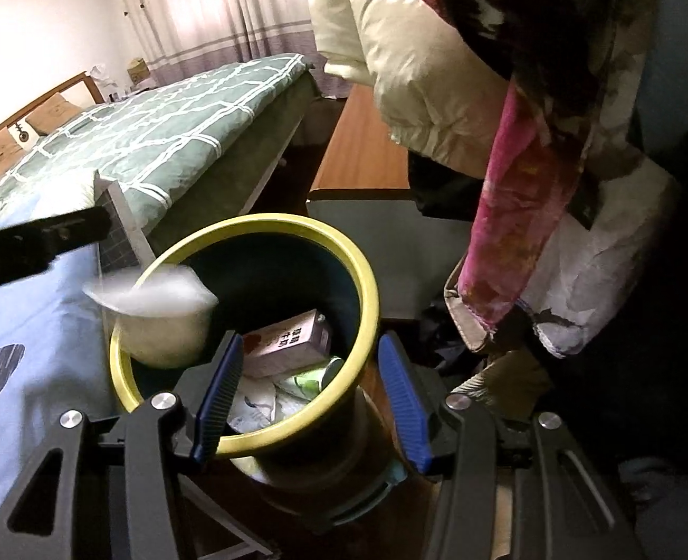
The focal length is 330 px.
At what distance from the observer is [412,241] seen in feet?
1.995

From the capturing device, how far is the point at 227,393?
0.091 metres

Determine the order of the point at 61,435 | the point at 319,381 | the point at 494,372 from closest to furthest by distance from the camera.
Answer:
the point at 61,435 → the point at 494,372 → the point at 319,381

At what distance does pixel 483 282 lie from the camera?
7.36 inches

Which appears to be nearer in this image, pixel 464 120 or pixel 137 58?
pixel 464 120

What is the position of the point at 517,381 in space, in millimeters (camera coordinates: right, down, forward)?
(166, 97, 266)

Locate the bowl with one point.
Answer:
(160, 318)

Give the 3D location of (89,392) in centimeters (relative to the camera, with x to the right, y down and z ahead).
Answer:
(-18.1, 8.7, 17.2)

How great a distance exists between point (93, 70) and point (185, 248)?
3340mm

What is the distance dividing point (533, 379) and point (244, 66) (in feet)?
7.038

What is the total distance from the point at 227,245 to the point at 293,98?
1.545 metres

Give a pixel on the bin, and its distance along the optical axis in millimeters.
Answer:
(366,305), 233 millimeters

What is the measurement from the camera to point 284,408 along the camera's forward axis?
357 mm

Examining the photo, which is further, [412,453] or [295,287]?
[295,287]

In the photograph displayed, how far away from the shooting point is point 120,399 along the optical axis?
20.1 cm

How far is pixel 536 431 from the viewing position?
6.4cm

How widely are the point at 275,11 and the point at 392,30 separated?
2886 mm

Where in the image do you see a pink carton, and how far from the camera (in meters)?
[287,350], 0.346 meters

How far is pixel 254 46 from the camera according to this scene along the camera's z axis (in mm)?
2266

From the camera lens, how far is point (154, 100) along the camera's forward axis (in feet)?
5.220
